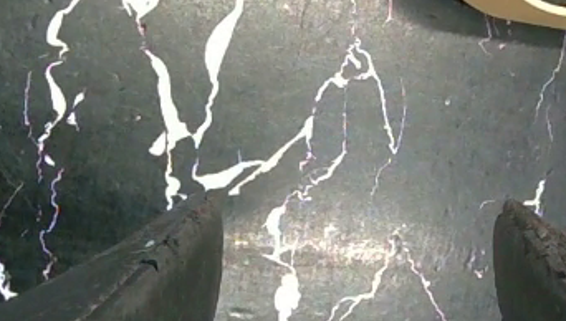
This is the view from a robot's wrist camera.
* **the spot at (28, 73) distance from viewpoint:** 8.5 inches.
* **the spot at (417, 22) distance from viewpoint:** 9.6 inches.
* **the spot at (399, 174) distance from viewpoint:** 9.8 inches.
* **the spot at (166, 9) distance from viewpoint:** 8.8 inches.
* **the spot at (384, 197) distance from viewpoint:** 9.8 inches.
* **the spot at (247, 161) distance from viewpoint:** 9.3 inches.
